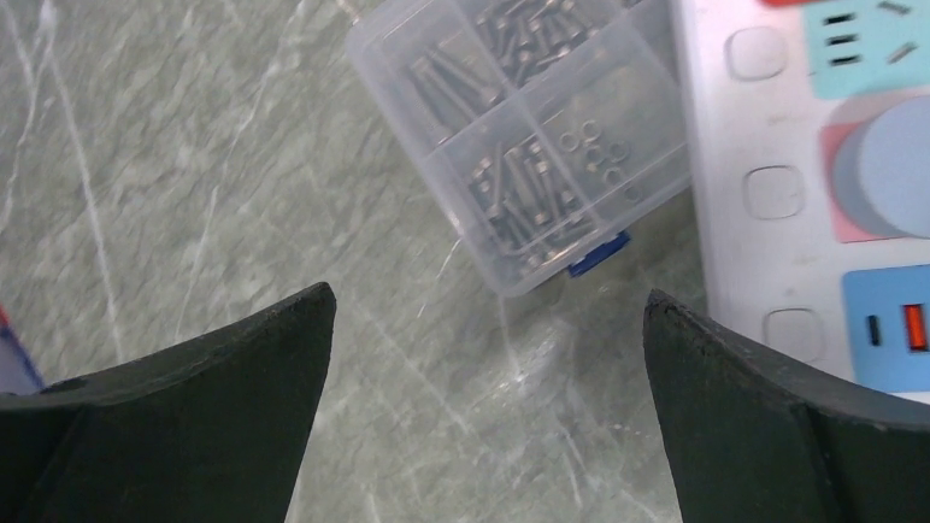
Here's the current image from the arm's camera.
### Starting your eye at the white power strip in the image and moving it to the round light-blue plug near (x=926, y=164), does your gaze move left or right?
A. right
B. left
A.

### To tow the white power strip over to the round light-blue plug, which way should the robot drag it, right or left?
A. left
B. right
B.

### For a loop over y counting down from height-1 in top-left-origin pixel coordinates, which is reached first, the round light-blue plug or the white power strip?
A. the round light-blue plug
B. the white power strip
B.

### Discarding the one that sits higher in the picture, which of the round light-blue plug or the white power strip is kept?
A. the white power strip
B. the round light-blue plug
A.

